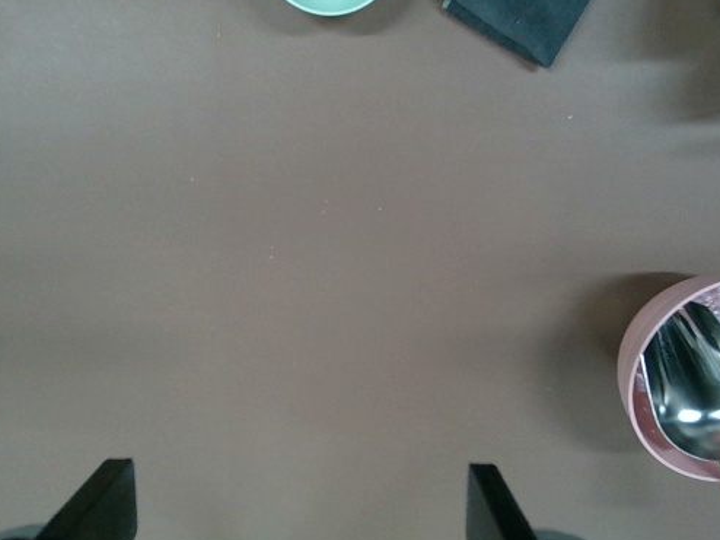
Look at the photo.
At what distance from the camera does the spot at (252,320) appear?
Approximately 579 millimeters.
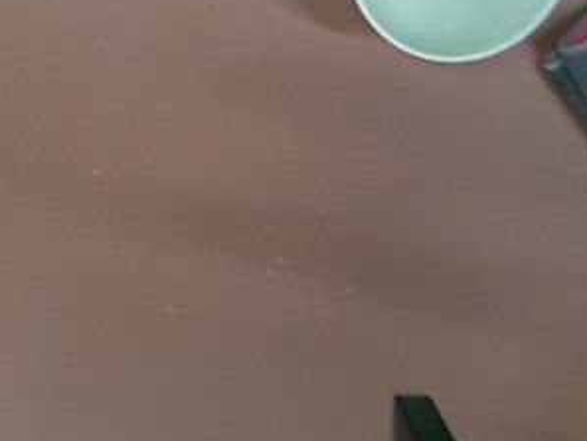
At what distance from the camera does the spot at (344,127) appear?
Approximately 474 millimeters.
